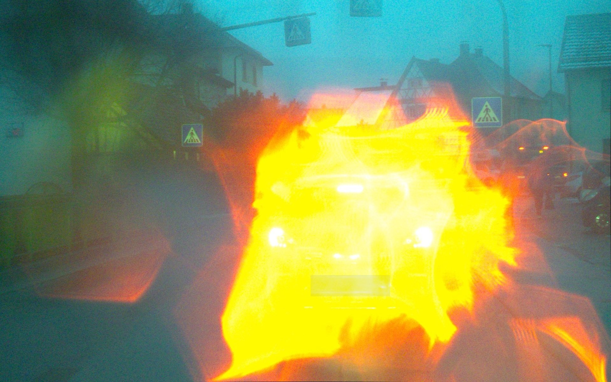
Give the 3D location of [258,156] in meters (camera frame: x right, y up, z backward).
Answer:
(-1.82, 1.23, -43.98)

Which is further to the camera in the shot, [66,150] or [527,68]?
[66,150]

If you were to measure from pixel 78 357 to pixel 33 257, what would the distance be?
8.35 metres

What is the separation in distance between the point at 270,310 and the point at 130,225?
13612mm

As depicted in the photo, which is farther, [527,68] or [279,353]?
[527,68]

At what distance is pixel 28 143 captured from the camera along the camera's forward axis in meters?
40.9

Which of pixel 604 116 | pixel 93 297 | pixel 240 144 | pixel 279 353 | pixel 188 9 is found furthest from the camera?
pixel 604 116

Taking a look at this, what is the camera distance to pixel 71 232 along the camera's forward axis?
728 inches

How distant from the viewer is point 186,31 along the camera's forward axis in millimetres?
29818

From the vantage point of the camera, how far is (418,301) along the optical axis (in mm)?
9334

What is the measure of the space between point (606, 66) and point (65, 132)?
25.3m

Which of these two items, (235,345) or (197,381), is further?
(235,345)

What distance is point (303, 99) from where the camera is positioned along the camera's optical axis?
4672 centimetres

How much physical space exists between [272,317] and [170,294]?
2772cm

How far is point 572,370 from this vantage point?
840 cm

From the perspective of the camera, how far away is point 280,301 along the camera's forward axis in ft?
30.8

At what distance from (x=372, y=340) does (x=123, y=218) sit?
13003 mm

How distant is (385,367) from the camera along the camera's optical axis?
358 inches

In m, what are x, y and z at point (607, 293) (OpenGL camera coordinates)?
(3.55, -1.23, -12.74)

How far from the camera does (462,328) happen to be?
32.8 feet

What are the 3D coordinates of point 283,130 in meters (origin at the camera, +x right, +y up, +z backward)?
(-0.85, 2.33, -45.03)

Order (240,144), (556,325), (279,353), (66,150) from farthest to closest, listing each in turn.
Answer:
(66,150)
(240,144)
(556,325)
(279,353)

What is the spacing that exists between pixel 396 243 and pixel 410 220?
238 mm
